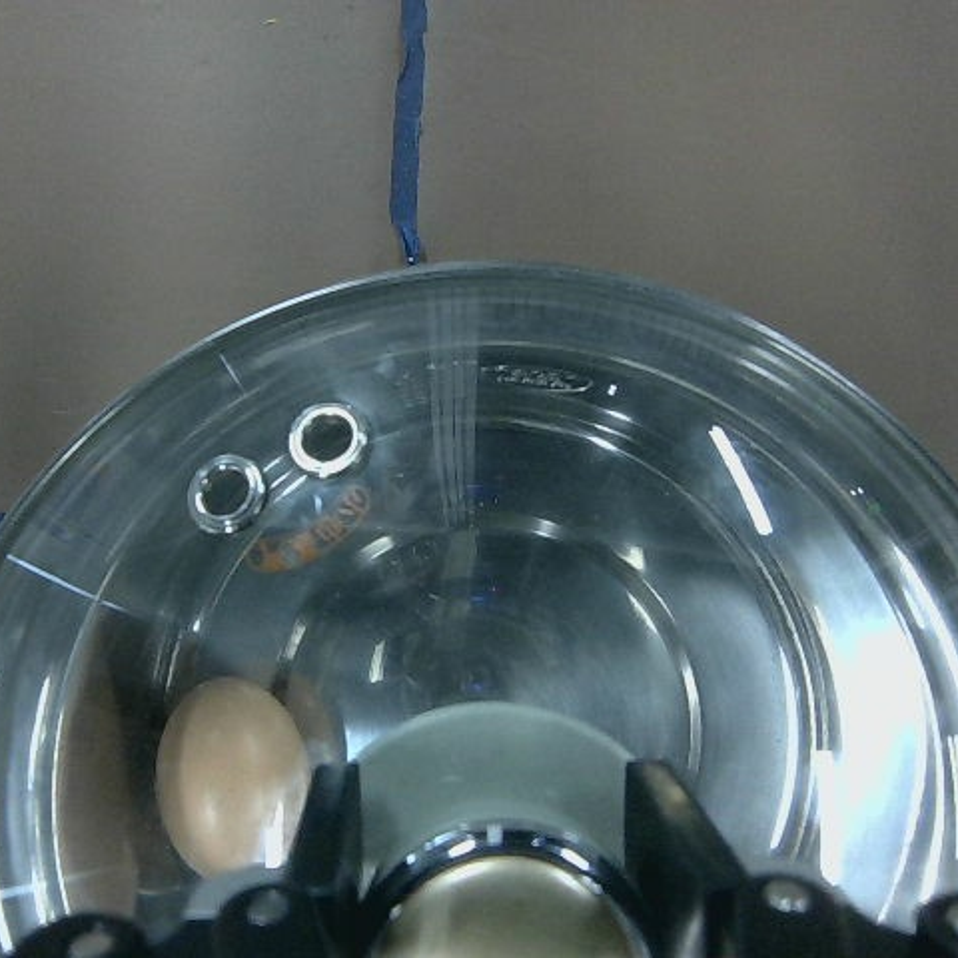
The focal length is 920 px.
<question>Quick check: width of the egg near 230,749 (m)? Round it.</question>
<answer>roughly 0.04 m</answer>
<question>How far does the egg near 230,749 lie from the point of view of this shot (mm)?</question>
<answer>Looks like 252 mm.</answer>
